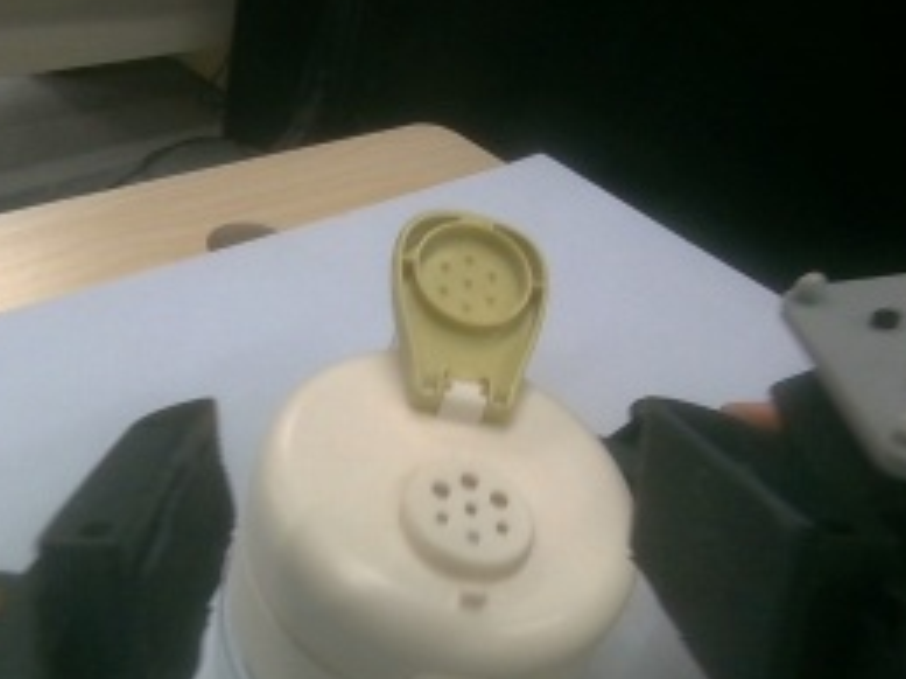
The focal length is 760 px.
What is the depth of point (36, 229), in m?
0.40
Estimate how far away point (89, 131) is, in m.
1.71
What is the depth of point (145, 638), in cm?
7.2
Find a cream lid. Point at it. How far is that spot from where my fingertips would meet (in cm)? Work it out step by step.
Where the fingertips would meet: pixel (426, 450), depth ~ 11.2 cm
Cream lid: pixel (428, 526), depth ~ 13.0 cm
Ahead = object depth - fingertip depth = 13.0 - 11.2 = 1.8 cm
Right of the fingertips ~ 0.2 cm
Down from the fingertips ~ 1.4 cm
Distance = sqrt(ahead**2 + right**2 + down**2) = sqrt(1.8**2 + 0.2**2 + 1.4**2) = 2.3 cm
